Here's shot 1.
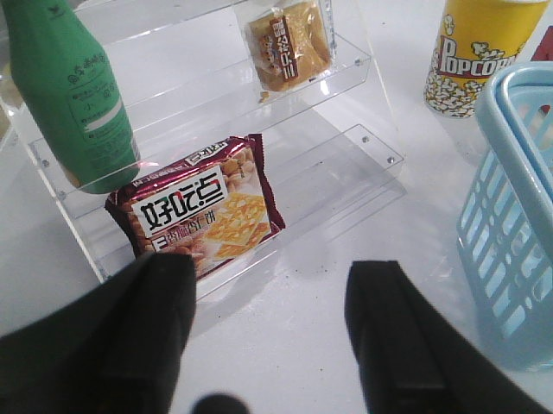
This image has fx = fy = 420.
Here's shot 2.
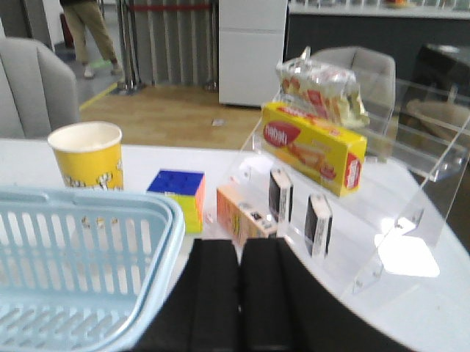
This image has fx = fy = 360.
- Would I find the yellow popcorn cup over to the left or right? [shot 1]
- Right
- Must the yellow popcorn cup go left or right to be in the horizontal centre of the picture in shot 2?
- Right
